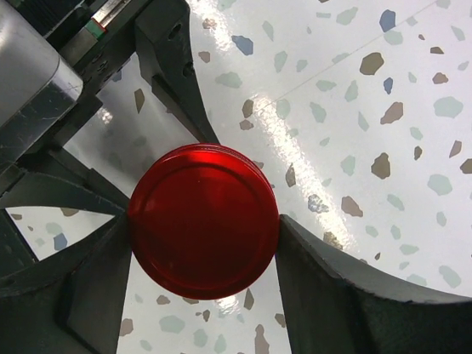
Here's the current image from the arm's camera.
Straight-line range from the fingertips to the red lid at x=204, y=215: 0.7 inches.
